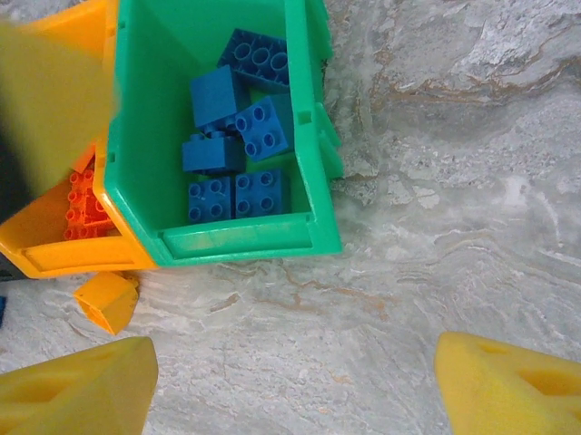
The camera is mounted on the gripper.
With the camera unmoved, the horizontal direction the green bin at (172, 41) must move in to be centred is right.
The side of the image the green bin at (172, 41) must move toward to reach the orange bin at (33, 244) is the left.
